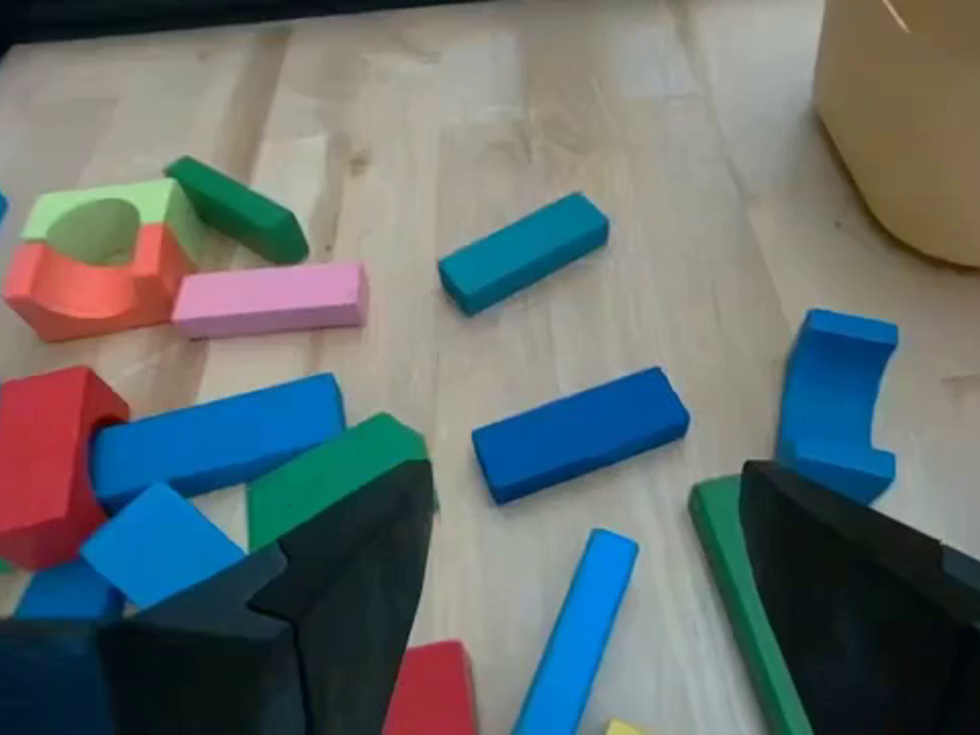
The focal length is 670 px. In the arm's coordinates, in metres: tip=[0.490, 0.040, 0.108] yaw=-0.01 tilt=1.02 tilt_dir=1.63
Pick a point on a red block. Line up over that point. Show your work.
Red block: at (37, 511)
Going straight down, the gripper lands at: (601, 633)
Error right in the picture ~ -0.169 m
Error up in the picture ~ 0.035 m
Picture right, in the arm's axes = (cos(yaw), sin(yaw)) = (cos(-0.01), sin(-0.01)) = (1.000, -0.010)
Picture up, in the arm's axes = (-sin(yaw), cos(yaw)) = (0.010, 1.000)
Move = error right * picture right + error up * picture up = -0.169 * (1.000, -0.010) + 0.035 * (0.010, 1.000) = (-0.169, 0.037) m
Goal = tip + move = (0.490, 0.040) + (-0.169, 0.037) = (0.321, 0.077) m
Length of the move = sqrt((-0.169)**2 + 0.037**2) = 0.173 m
Lined up to begin with (within 0.02 m)? 0.173 >= 0.02, so no
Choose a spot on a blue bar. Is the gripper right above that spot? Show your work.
Blue bar: at (582, 631)
Going straight down, the gripper lands at: (601, 633)
Error right in the picture ~ -0.005 m
Error up in the picture ~ 0.001 m
Picture right, in the arm's axes = (cos(yaw), sin(yaw)) = (cos(-0.01), sin(-0.01)) = (1.000, -0.010)
Picture up, in the arm's axes = (-sin(yaw), cos(yaw)) = (0.010, 1.000)
Move = error right * picture right + error up * picture up = -0.005 * (1.000, -0.010) + 0.001 * (0.010, 1.000) = (-0.005, 0.001) m
Goal = tip + move = (0.490, 0.040) + (-0.005, 0.001) = (0.485, 0.041) m
Length of the move = sqrt((-0.005)**2 + 0.001**2) = 0.005 m
Lined up (within 0.02 m)? 0.005 < 0.02, so yes
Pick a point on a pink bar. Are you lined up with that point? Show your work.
Pink bar: at (297, 297)
Going straight down, the gripper lands at: (601, 633)
Error right in the picture ~ -0.113 m
Error up in the picture ~ 0.132 m
Picture right, in the arm's axes = (cos(yaw), sin(yaw)) = (cos(-0.01), sin(-0.01)) = (1.000, -0.010)
Picture up, in the arm's axes = (-sin(yaw), cos(yaw)) = (0.010, 1.000)
Move = error right * picture right + error up * picture up = -0.113 * (1.000, -0.010) + 0.132 * (0.010, 1.000) = (-0.112, 0.133) m
Goal = tip + move = (0.490, 0.040) + (-0.112, 0.133) = (0.378, 0.173) m
Length of the move = sqrt((-0.112)**2 + 0.133**2) = 0.174 m
Lined up (within 0.02 m)? 0.174 >= 0.02, so no
